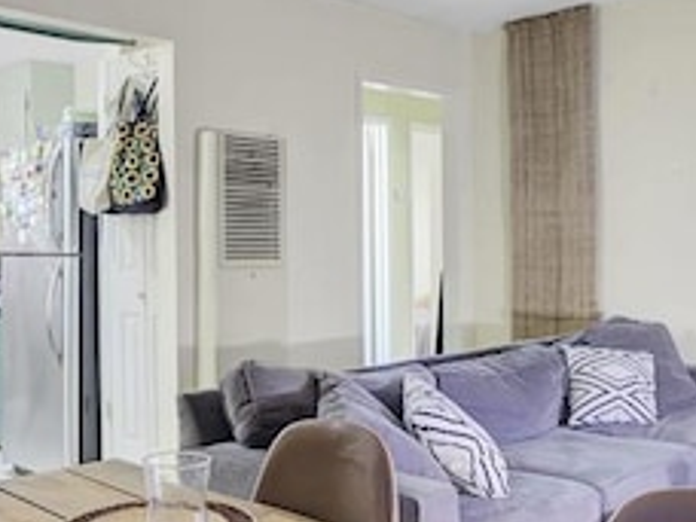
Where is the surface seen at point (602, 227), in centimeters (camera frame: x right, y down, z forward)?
(136, -18, 479)

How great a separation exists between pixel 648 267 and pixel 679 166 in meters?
0.53

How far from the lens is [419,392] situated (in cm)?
305

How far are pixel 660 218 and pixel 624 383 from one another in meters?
1.10

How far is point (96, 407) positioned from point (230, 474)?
6.39 ft

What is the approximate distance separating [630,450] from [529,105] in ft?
7.62

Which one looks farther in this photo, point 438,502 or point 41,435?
point 41,435

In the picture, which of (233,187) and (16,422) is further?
(16,422)

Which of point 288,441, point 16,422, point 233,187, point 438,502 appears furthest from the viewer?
point 16,422

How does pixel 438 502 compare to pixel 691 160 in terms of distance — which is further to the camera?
pixel 691 160

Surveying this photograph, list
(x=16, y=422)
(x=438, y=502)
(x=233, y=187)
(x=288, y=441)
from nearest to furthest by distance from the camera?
1. (x=288, y=441)
2. (x=438, y=502)
3. (x=233, y=187)
4. (x=16, y=422)

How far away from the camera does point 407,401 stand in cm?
302

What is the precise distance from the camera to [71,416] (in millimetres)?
4482

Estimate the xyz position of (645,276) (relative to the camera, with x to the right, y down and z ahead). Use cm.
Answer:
(153, 8, 462)

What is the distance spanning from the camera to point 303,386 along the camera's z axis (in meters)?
2.93

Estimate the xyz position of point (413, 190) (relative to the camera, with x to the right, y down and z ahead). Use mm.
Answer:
(511, -540, 6937)

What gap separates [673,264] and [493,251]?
1111 mm

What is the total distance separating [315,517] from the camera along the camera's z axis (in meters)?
1.72

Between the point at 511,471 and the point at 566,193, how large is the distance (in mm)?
2152

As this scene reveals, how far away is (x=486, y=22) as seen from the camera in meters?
5.12

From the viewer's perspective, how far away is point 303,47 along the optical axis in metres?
4.42

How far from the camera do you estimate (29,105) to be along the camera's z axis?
218 inches

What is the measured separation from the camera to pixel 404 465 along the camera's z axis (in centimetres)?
262
